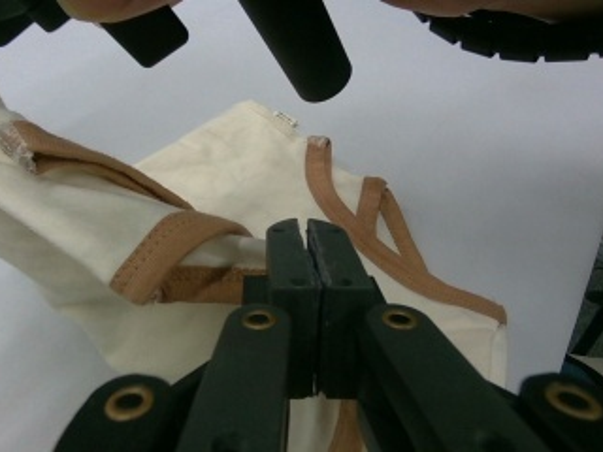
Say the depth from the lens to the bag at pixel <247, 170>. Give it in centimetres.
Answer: 25.0
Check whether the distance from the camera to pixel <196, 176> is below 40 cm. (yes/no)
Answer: yes
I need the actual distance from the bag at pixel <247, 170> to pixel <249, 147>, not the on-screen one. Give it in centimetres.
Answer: 1.6
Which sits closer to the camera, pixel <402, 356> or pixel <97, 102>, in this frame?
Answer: pixel <402, 356>
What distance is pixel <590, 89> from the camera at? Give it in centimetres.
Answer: 36.9
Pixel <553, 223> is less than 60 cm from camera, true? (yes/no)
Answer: yes
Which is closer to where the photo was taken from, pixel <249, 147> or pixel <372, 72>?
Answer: pixel <249, 147>
